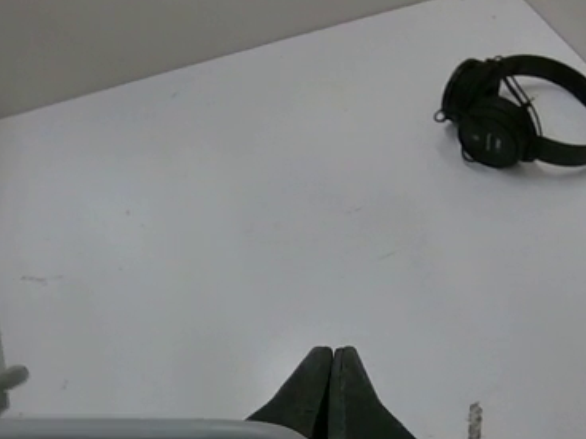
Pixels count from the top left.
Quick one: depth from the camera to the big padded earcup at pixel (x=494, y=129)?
59.1 cm
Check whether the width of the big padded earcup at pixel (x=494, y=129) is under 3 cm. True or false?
false
